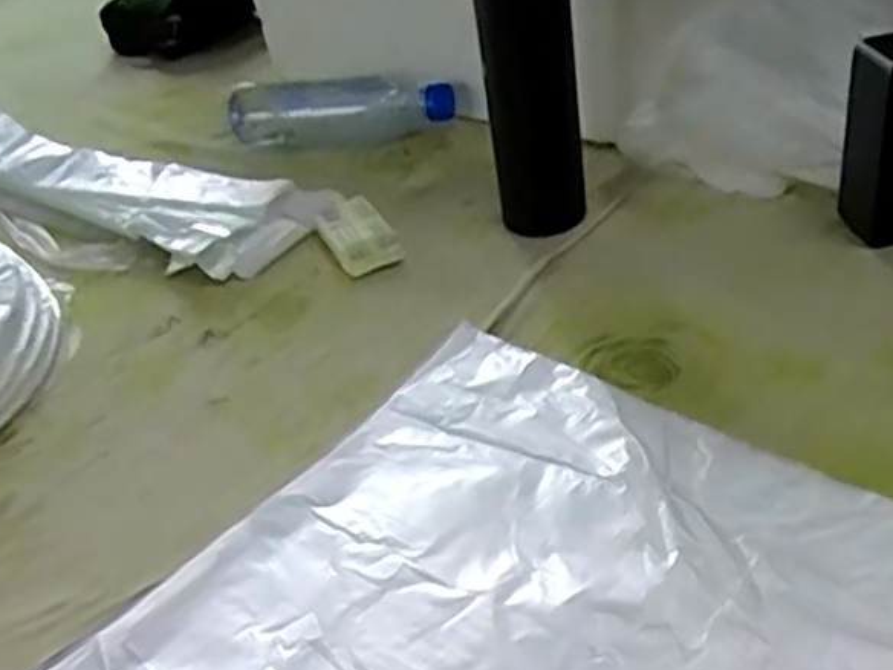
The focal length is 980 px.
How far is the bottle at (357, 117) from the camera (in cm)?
92.5
